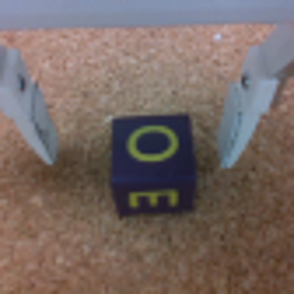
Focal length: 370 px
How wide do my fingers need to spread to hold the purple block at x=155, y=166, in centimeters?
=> 3 cm, roughly.
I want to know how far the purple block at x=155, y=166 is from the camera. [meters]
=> Estimated at 0.15 m.
